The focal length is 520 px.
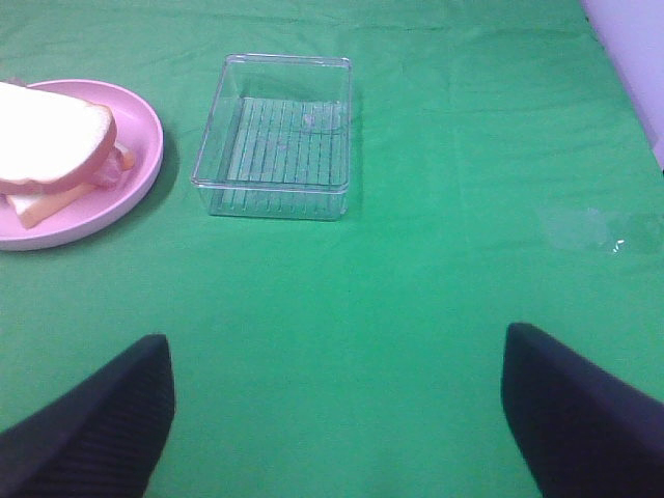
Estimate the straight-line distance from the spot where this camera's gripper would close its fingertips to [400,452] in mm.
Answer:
253

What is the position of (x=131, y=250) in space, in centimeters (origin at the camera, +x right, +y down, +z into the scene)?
(-16.8, 1.7, 43.7)

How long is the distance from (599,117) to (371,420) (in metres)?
0.428

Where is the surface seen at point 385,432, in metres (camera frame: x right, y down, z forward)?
(0.036, 0.135, 0.350)

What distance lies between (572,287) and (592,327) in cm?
3.7

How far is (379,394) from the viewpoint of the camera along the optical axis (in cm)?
36.6

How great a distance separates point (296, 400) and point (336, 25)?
498 mm

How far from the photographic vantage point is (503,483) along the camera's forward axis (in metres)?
0.332

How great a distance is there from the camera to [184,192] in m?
0.481

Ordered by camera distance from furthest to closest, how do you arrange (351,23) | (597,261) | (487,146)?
(351,23) > (487,146) > (597,261)

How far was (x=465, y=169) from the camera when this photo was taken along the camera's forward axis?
514 millimetres

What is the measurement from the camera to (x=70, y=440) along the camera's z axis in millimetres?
76

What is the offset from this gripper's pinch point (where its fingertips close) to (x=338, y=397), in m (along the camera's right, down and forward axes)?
(0.005, 0.086, 0.243)

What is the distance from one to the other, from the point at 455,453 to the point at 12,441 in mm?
318

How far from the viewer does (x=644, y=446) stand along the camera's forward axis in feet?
0.234

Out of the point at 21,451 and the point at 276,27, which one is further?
the point at 276,27

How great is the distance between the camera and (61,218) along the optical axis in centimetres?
45.3

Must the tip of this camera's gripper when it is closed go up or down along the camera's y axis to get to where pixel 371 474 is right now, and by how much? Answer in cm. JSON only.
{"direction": "down", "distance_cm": 12.4}

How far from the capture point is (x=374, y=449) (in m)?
0.342

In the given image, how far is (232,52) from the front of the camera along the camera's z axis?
0.628 meters

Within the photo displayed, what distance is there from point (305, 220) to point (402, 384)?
0.168 metres

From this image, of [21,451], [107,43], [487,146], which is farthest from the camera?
[107,43]

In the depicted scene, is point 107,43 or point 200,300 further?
point 107,43

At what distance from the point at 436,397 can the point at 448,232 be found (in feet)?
0.503

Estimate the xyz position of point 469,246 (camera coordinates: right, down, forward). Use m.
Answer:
(0.120, 0.014, 0.454)

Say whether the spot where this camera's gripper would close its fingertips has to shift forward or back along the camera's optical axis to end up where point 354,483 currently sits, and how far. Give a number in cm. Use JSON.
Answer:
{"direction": "forward", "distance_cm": 20.9}

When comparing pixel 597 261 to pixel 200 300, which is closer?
pixel 200 300
